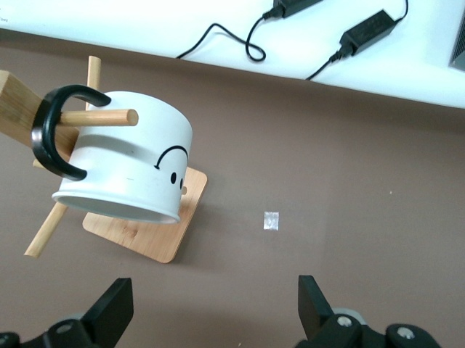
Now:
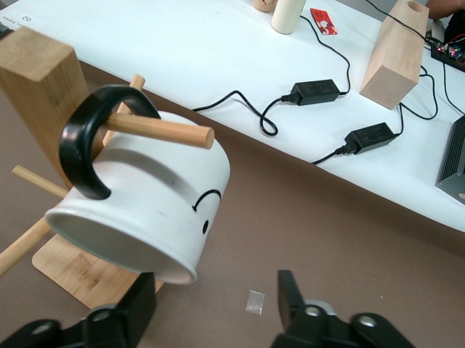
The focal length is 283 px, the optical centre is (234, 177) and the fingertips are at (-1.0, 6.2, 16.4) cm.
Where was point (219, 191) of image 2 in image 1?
[180, 145]
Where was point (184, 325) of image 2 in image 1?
[215, 250]
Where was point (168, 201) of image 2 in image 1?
[132, 167]
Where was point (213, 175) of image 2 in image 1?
[168, 134]
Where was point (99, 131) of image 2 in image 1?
[57, 130]
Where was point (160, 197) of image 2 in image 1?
[124, 166]
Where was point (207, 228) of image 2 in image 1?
[176, 178]
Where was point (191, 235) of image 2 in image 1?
[160, 187]
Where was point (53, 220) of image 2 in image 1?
[61, 200]
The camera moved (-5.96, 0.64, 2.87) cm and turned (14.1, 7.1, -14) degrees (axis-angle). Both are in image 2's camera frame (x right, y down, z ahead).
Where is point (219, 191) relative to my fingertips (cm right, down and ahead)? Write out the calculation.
In image 1: (180, 145)
Lens distortion: small
Without the rotation = (180, 145) rotated by (-14.1, -7.1, 14) degrees = (144, 198)
Parallax in x = 144 − 219 = -75 px
Pixels from centre = 144 − 234 = -90 px
Depth = (focal length × move right − pixels from centre × move ahead) ÷ parallax = (283 × (-5.96) − (-90) × 2.87) ÷ (-75) = (-1686.68 − (-258.3)) ÷ (-75) = -1428.38 ÷ (-75) = 19.0 cm
Right of the camera = (x − centre x) × depth ÷ focal length = (219 − 234) × 19.0 ÷ 283 = -1.0 cm
Down from the camera = (y − centre y) × depth ÷ focal length = (191 − 177) × 19.0 ÷ 283 = 0.9 cm
Offset = (right, down, depth) − fingertips = (-1.0, 0.9, 19.0) − (-1.0, 6.2, 16.4) = (0.0, -5.3, 2.6) cm
Between the fingers? no
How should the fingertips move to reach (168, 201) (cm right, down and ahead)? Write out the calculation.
In image 1: (132, 167)
Lens distortion: small
Without the rotation = (132, 167) rotated by (-14.1, -7.1, 14) degrees = (86, 207)
Parallax in x = 86 − 168 = -82 px
Pixels from centre = 86 − 234 = -148 px
Depth = (focal length × move right − pixels from centre × move ahead) ÷ parallax = (283 × (-5.96) − (-148) × 2.87) ÷ (-82) = (-1686.68 − (-424.76)) ÷ (-82) = -1261.92 ÷ (-82) = 15.4 cm
Right of the camera = (x − centre x) × depth ÷ focal length = (168 − 234) × 15.4 ÷ 283 = -3.6 cm
Down from the camera = (y − centre y) × depth ÷ focal length = (201 − 177) × 15.4 ÷ 283 = 1.3 cm
Offset = (right, down, depth) − fingertips = (-3.6, 1.3, 15.4) − (-1.0, 6.2, 16.4) = (-2.6, -4.9, -1.0) cm
Between the fingers? no
